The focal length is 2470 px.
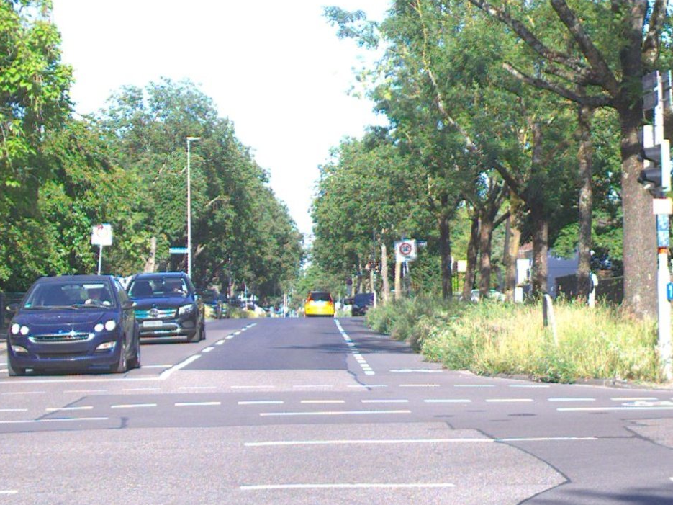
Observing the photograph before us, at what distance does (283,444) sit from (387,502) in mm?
5359

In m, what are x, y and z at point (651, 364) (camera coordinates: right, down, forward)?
(3.94, 1.38, 30.74)

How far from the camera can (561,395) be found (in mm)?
27639

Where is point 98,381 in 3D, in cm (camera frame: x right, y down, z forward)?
(-307, 166, 3191)

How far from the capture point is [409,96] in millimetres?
71970

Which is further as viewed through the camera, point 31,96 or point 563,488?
point 31,96

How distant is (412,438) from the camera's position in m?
21.0

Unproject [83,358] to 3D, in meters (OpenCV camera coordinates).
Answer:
(-3.60, 1.50, 35.11)

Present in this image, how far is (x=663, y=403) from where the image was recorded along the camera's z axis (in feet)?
85.2

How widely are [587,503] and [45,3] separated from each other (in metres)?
37.2

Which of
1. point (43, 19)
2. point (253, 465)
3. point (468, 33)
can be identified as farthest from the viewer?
point (468, 33)

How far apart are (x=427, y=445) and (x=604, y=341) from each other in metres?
11.9

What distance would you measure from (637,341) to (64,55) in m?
22.5

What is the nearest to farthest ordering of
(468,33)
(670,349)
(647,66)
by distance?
(670,349) < (647,66) < (468,33)

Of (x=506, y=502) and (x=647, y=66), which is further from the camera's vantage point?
(x=647, y=66)

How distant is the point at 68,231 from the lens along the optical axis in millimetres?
65460

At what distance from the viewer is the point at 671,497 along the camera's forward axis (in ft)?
51.5

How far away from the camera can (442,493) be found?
53.2 ft

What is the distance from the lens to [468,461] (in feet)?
60.9

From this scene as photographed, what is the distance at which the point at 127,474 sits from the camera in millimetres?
17737

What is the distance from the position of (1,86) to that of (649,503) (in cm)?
3787

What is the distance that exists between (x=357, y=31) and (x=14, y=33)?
27.1 ft

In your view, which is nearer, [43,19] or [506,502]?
[506,502]
